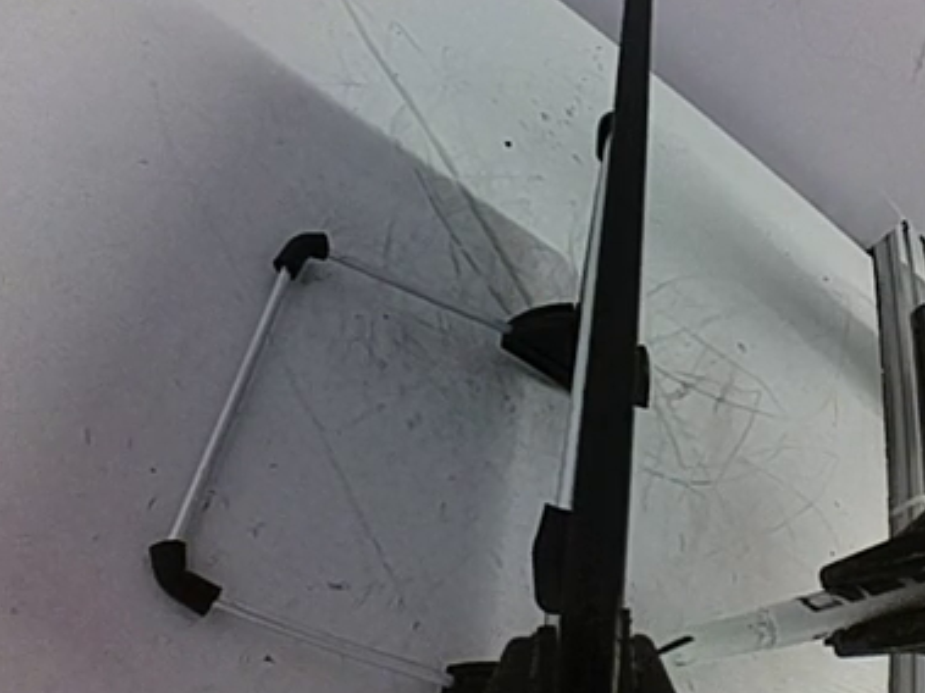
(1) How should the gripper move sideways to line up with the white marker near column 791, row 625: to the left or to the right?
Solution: Right
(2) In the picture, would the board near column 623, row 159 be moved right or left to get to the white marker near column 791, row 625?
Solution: Right
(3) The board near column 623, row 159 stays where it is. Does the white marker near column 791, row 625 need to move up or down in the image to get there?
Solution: Up
